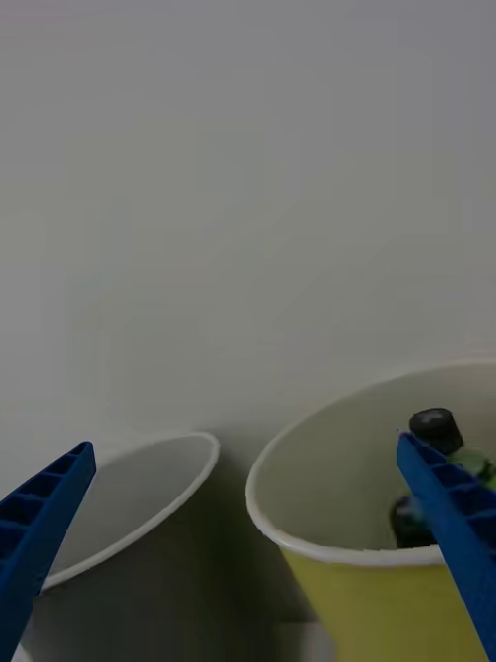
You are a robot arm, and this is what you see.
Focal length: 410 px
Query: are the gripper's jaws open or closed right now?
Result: they're open
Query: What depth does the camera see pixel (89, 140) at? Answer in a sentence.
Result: The depth at pixel (89, 140) is 14.1 in.
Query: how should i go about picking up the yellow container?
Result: grip it by the rim and keep it upright so the things inside don't spill out.
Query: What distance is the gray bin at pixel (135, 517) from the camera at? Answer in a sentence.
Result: From the viewpoint of this photo, the gray bin at pixel (135, 517) is 15.7 in away.
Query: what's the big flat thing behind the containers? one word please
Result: wall
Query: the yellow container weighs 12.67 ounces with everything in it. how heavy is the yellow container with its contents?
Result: 12.67 ounces
